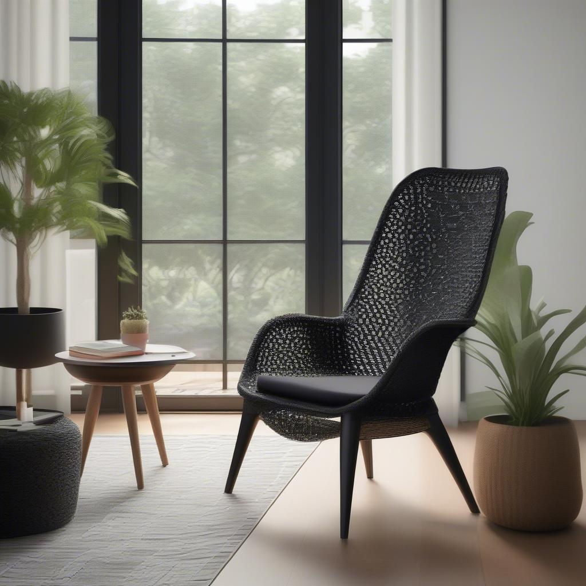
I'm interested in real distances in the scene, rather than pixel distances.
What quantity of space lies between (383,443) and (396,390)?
115 centimetres

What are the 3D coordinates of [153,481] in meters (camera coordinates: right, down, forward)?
(-0.51, 0.68, 2.47)

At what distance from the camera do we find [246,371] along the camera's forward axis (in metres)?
2.31

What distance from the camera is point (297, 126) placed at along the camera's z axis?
11.9ft

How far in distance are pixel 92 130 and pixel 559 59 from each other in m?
2.29

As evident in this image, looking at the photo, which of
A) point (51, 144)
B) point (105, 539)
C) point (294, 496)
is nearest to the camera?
point (105, 539)

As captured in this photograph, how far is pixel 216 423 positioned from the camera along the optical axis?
135 inches

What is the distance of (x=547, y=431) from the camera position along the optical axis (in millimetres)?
1962

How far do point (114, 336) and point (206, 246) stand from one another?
68 centimetres

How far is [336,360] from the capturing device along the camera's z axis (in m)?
2.51

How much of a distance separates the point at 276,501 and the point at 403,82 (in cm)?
211

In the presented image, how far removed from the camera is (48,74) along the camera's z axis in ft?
11.1

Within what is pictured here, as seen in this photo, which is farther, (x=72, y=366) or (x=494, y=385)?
(x=494, y=385)

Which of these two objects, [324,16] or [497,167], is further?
[324,16]

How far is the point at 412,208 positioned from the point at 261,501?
1.18 m

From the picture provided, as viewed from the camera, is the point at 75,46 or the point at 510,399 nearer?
the point at 510,399

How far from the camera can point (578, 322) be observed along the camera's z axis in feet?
6.54

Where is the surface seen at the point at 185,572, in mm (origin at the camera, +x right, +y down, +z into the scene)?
(-267, 693, 1683)

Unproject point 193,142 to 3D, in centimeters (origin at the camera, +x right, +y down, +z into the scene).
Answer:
(-53, -80, 362)

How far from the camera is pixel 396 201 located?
256 cm

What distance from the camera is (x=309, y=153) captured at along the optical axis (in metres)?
3.59

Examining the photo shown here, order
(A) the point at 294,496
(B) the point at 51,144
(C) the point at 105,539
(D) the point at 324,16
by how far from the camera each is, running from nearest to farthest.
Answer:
(C) the point at 105,539, (A) the point at 294,496, (B) the point at 51,144, (D) the point at 324,16

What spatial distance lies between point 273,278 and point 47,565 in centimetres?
212
